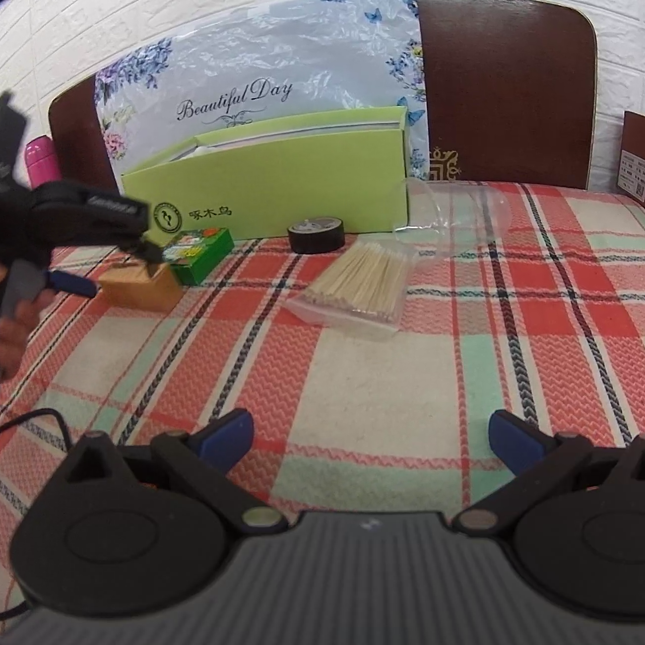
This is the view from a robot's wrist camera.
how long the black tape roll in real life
~4.5 centimeters.

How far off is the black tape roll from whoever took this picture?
~28.0 centimeters.

